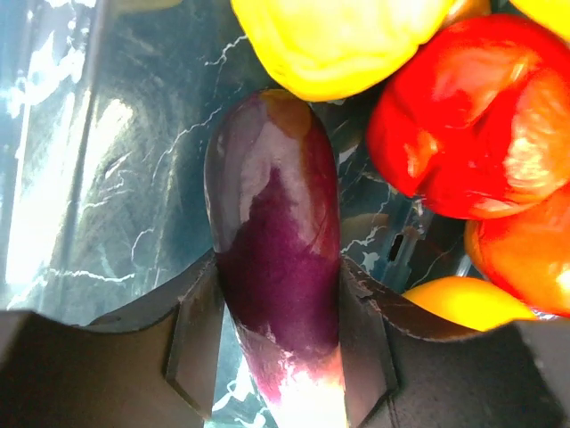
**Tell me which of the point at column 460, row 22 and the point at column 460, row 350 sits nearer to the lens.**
The closer one is the point at column 460, row 350.

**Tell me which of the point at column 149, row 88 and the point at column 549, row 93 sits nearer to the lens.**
The closer one is the point at column 549, row 93.

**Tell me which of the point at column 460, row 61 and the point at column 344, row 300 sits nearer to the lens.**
The closer one is the point at column 460, row 61.

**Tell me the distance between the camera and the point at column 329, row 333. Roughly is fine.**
It's roughly 5 in from the lens.

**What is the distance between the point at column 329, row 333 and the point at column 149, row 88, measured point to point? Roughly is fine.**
Around 4 in.

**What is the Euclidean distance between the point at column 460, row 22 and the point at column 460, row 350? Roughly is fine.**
About 4 in.

